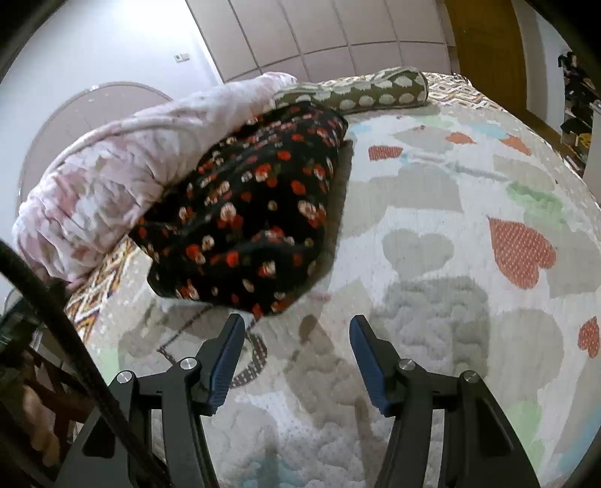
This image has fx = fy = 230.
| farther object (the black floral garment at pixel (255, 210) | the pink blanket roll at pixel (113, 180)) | the pink blanket roll |
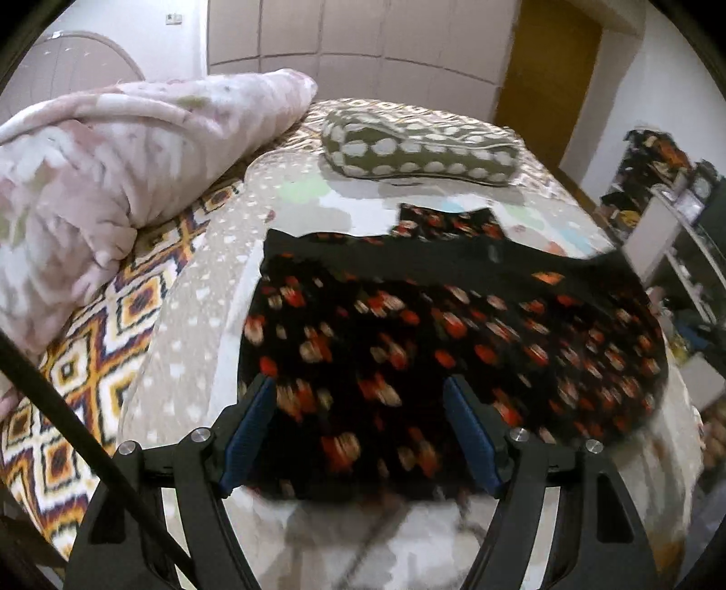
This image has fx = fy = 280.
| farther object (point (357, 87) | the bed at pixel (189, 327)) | point (357, 87) |
